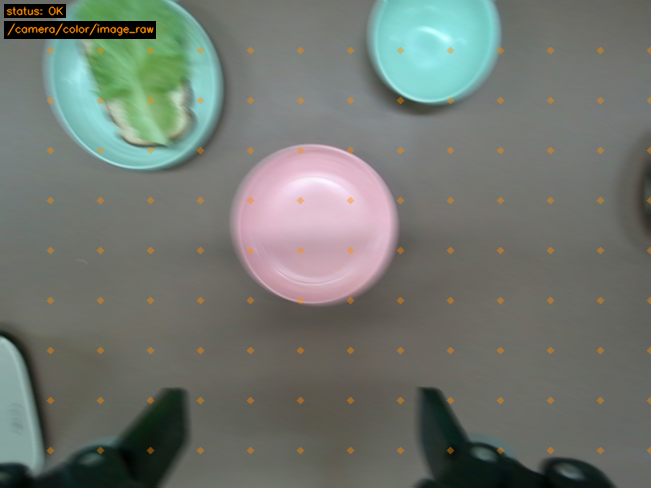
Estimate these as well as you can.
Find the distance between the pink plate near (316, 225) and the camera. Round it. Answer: 51 cm
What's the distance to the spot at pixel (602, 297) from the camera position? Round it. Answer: 52 cm
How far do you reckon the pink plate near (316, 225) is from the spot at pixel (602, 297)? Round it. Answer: 40 cm
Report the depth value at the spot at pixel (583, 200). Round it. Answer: 50 cm
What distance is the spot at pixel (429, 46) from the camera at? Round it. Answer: 46 cm
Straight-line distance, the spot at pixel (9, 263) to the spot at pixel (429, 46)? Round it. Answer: 61 cm
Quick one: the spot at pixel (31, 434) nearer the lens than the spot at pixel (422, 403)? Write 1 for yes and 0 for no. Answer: 0
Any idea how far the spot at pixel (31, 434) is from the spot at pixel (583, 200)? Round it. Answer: 82 cm
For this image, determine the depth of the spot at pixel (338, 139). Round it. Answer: 49 cm
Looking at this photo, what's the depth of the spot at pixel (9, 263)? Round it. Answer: 53 cm
